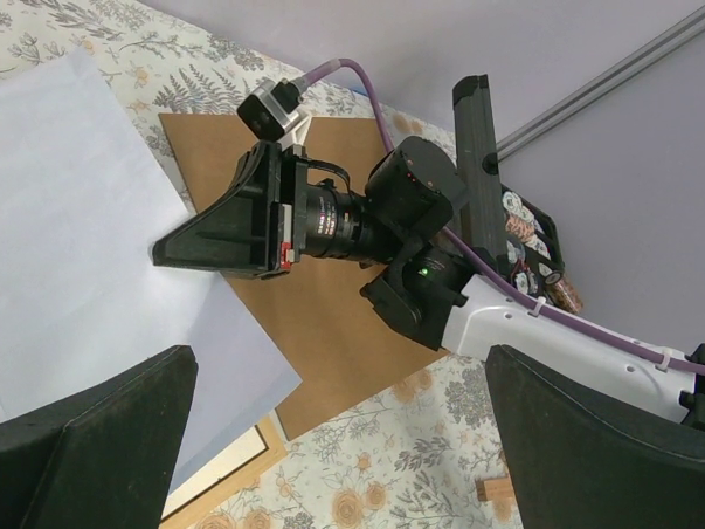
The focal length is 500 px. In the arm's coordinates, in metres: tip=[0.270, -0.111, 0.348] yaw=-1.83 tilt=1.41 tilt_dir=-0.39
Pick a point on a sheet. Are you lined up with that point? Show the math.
Sheet: at (15, 199)
Spot straight below the gripper: (77, 472)
Error right in the picture ≈ -0.098 m
Error up in the picture ≈ 0.165 m
Picture right, in the arm's axes = (cos(yaw), sin(yaw)) = (cos(-1.83), sin(-1.83)) = (-0.256, -0.967)
Picture up, in the arm's axes = (-sin(yaw), cos(yaw)) = (0.967, -0.256)
Move = error right · picture right + error up · picture up = -0.098 · (-0.256, -0.967) + 0.165 · (0.967, -0.256) = (0.185, 0.053) m
New position = tip + move = (0.270, -0.111) + (0.185, 0.053) = (0.455, -0.058) m
Length of the move = √(0.185² + 0.053²) = 0.192 m
Lined up (within 0.02 m)? 0.192 ≥ 0.02, so no
